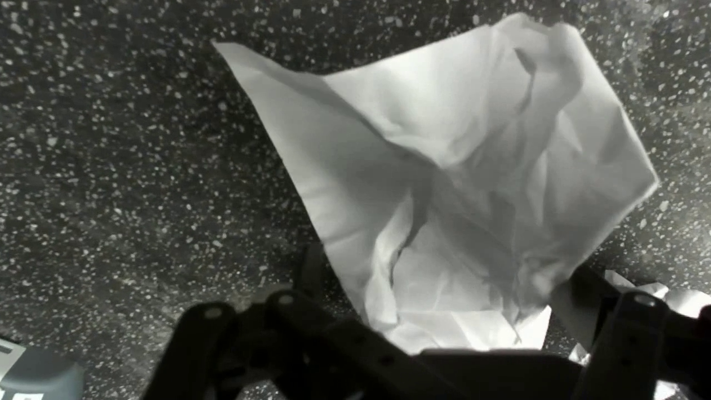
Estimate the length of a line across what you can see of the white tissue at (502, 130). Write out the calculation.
Actual span ≈ 13.1 cm
Opposite edges: (316, 229), (604, 77)
Span in the image = √((604 − 316)² + (229 − 77)²) = 326 px
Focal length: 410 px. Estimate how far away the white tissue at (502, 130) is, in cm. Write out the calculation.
Depth = focal length × actual span ÷ span in the image = 410 × 13.1 ÷ 326 = 16.5 cm
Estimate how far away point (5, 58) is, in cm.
14.8
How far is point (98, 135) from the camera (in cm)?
16.4
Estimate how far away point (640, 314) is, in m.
0.098
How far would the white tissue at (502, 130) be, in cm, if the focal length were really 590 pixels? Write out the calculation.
Depth = focal length × actual span ÷ span in the image = 590 × 13.1 ÷ 326 = 23.7 cm
